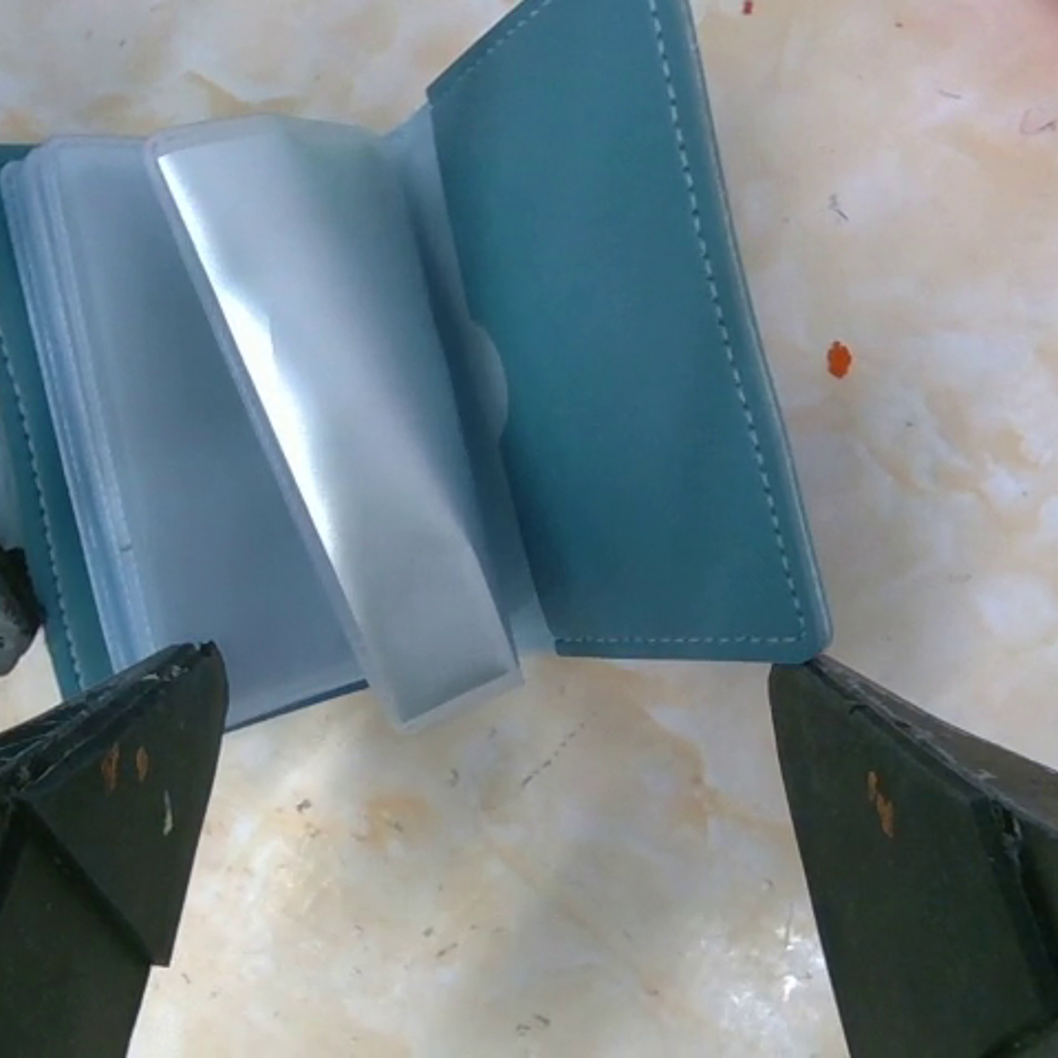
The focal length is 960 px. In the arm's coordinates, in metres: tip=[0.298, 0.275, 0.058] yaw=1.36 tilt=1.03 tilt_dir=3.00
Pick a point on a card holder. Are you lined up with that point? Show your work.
Card holder: at (373, 362)
Spot straight below the gripper: (491, 667)
Error right in the image ≈ -0.017 m
Error up in the image ≈ 0.045 m
Image right, in the arm's axes = (cos(yaw), sin(yaw)) = (cos(1.36), sin(1.36)) = (0.209, 0.978)
Image up, in the arm's axes = (-sin(yaw), cos(yaw)) = (-0.978, 0.209)
Move = error right * image right + error up * image up = -0.017 * (0.209, 0.978) + 0.045 * (-0.978, 0.209) = (-0.048, -0.007) m
Goal = tip + move = (0.298, 0.275) + (-0.048, -0.007) = (0.250, 0.268) m
Distance to move = sqrt((-0.048)^2 + (-0.007)^2) = 0.049 m
Lined up (within 0.02 m)? 0.049 >= 0.02, so no
